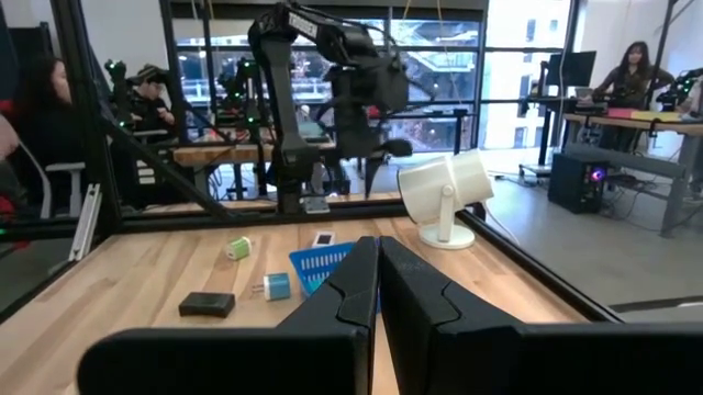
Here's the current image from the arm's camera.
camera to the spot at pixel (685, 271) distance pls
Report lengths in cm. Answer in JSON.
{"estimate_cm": 213.7}

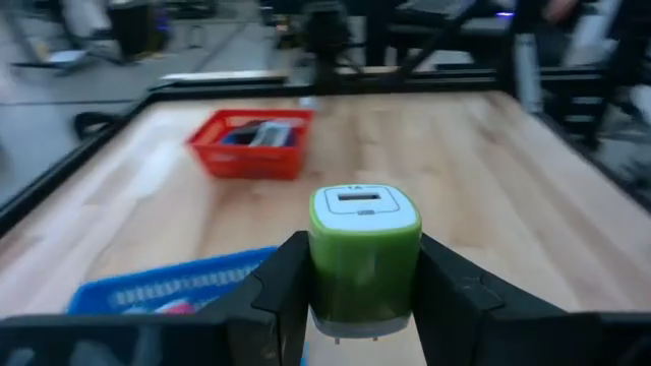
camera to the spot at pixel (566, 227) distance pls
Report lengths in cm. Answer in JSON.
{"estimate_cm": 34.9}

